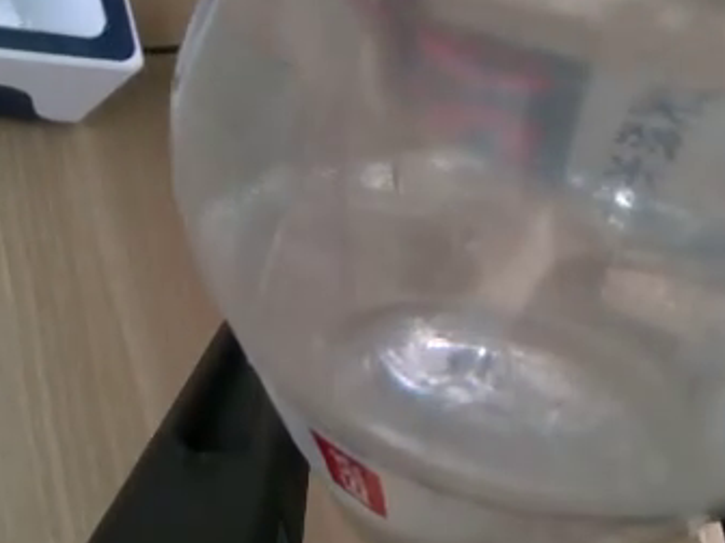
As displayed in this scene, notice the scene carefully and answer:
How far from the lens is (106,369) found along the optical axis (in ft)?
1.288

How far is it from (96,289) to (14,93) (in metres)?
0.108

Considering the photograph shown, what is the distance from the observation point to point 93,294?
0.398 metres

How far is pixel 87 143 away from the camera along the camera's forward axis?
41.8 cm

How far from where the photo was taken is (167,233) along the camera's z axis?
1.475 feet

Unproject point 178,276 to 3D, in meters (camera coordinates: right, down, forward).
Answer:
(-0.112, 0.003, 0.448)

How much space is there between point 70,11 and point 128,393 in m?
0.197

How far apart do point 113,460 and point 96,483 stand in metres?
0.015

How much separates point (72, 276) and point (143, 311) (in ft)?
0.153

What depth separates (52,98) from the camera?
1.210ft

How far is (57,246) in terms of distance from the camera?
387 mm

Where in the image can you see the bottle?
(605,255)

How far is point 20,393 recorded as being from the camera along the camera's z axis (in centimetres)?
35.2

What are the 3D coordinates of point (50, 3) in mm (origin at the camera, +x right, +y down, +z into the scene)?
(-143, -125, 341)

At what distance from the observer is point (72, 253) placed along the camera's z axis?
39.3cm
